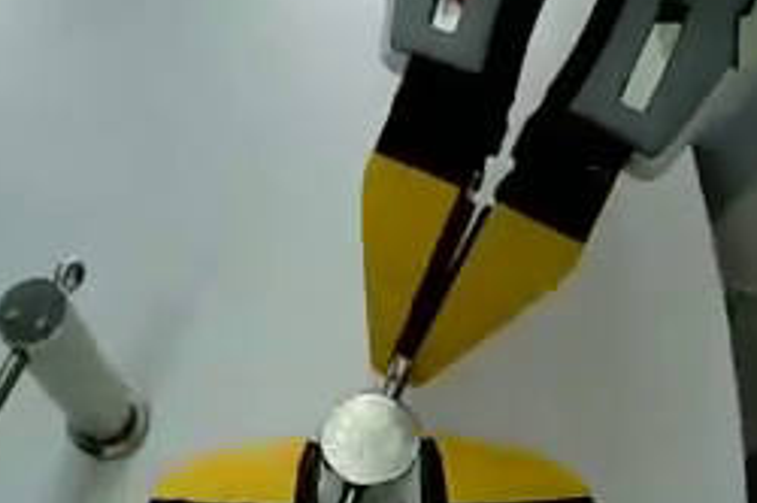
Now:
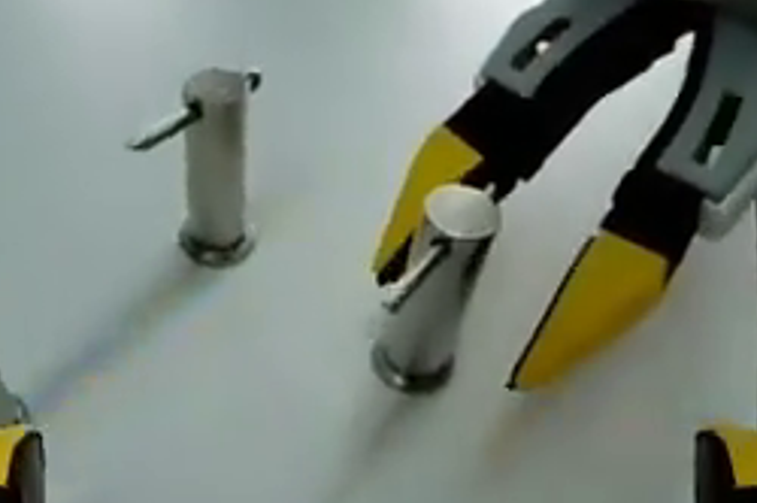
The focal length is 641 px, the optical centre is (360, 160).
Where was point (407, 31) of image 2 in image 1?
[257, 30]
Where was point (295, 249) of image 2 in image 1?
[197, 397]
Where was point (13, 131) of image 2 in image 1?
out of view
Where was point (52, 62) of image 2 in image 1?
out of view
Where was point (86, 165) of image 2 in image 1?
out of view
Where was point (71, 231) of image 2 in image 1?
out of view
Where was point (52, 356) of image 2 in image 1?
out of view
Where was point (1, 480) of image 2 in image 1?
on the gripper
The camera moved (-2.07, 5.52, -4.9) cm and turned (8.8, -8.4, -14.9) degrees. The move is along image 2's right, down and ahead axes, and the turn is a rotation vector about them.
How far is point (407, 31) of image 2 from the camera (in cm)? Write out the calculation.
In image 1: (257, 30)
Lens distortion: small
With the camera's turn undone = (257, 30) rotated by (-8.8, 8.4, 14.9) degrees = (375, 121)
Shift in y = 121 - 31 = 90 px
Pixels from centre = 121 - 160 = -39 px
Depth = (focal length * move down - pixels from centre * move ahead) / shift = (641 * 5.52 - (-39) * (-4.9)) / 90 = (3538.32 - 191.1) / 90 = 3347.22 / 90 = 37.2 cm
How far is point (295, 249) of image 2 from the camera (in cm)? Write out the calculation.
In image 1: (197, 397)
Lens distortion: too large to triangulate
Depth by eye: about 22.4 cm
